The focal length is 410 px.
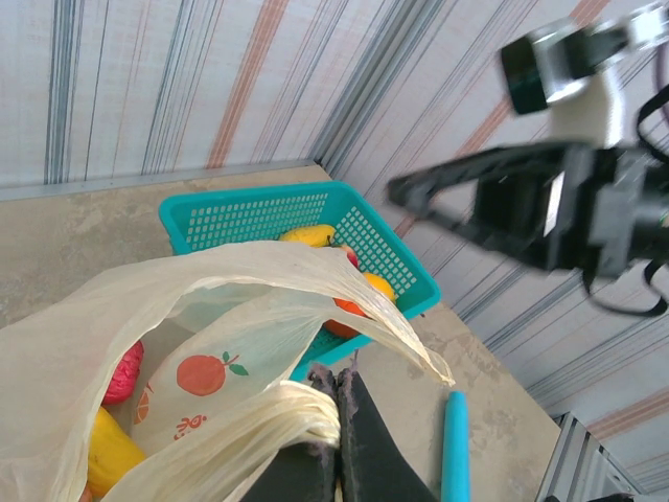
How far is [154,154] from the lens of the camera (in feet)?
2.13

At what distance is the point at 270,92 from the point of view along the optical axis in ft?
2.35

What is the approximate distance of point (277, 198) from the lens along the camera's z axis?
603mm

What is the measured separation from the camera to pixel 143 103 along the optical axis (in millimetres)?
570

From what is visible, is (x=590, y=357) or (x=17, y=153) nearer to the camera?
(x=17, y=153)

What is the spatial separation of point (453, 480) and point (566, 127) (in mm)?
444

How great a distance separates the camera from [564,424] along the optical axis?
28.64 inches

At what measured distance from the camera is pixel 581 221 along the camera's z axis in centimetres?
19.0

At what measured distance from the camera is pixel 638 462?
70.5 cm

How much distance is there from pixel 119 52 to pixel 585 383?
2.953 ft

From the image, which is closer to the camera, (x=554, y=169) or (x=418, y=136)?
(x=554, y=169)

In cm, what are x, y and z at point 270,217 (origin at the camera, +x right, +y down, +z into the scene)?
(-9.1, -4.7, 61.7)

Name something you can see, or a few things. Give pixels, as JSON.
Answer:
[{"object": "orange round", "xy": [347, 306]}, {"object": "yellow banana", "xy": [308, 235]}, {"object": "bunched loop handle", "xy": [277, 419]}]

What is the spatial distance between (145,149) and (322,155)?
430 millimetres

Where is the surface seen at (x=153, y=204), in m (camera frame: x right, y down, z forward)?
(-0.264, -0.065, 0.605)

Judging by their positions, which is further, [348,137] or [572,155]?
[348,137]

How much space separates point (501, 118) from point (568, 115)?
1.804ft

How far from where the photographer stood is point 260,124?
2.508 feet
